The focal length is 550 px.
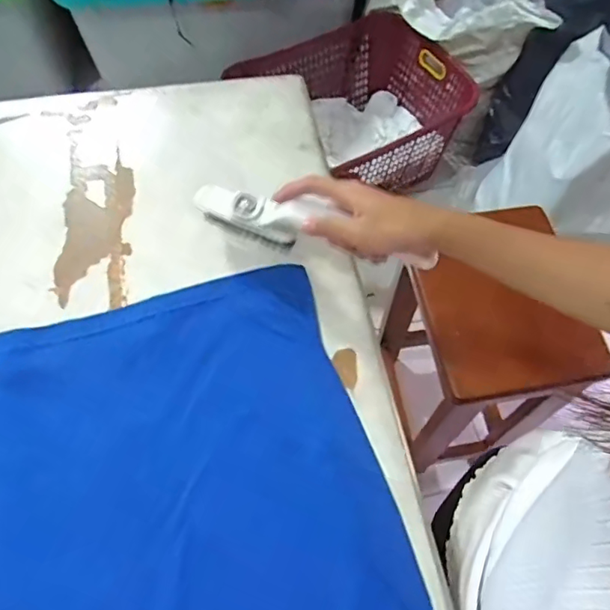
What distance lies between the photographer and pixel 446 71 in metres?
1.396

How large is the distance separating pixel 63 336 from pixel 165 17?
45.28 inches

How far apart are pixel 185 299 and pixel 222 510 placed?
178mm

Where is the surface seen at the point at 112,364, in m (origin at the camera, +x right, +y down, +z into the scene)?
(-0.157, 0.048, 0.463)

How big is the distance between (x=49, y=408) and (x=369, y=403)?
0.258 m

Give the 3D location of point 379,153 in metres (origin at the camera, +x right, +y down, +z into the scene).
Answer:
(0.178, -0.358, 1.273)

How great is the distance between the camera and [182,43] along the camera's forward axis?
140.8 centimetres

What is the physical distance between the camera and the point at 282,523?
1.406 ft

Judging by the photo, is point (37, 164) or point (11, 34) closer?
point (37, 164)

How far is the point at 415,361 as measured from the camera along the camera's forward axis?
1.268m

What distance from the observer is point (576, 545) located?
0.230 m

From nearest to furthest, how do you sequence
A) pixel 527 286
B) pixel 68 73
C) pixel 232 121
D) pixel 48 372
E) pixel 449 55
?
1. pixel 527 286
2. pixel 48 372
3. pixel 232 121
4. pixel 449 55
5. pixel 68 73

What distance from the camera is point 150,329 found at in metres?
0.476

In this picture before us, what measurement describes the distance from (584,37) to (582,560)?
4.465 feet

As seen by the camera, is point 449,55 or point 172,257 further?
point 449,55

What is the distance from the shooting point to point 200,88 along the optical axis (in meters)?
0.621

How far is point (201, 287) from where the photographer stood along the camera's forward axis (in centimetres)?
49.9

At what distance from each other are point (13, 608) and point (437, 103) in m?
1.413

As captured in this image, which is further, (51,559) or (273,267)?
(273,267)

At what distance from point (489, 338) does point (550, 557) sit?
0.506 metres

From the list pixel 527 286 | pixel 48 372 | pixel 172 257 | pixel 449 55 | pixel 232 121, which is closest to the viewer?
pixel 527 286

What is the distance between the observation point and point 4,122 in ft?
1.991

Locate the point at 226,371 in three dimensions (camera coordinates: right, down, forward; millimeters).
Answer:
(-64, 55, 464)
